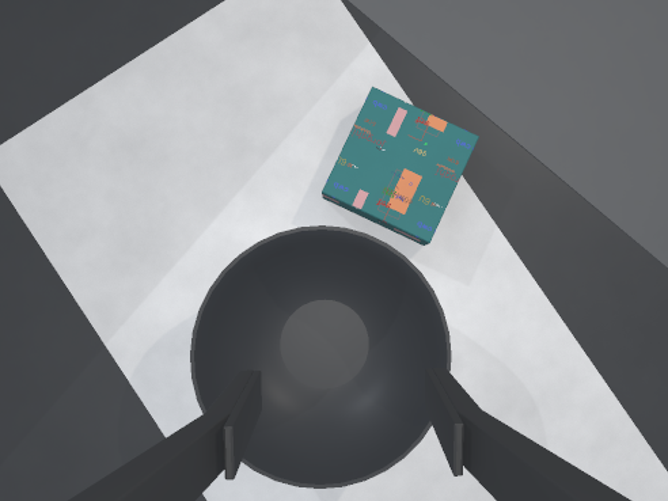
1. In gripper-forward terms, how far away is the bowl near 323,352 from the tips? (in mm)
288 mm from the fingertips.
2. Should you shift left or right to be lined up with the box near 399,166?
My answer: right.
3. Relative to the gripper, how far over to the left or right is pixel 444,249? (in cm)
About 9.3 cm to the right, I think.
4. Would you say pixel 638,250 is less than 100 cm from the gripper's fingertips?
yes
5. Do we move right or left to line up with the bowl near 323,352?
The answer is left.
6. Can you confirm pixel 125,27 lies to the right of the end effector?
no
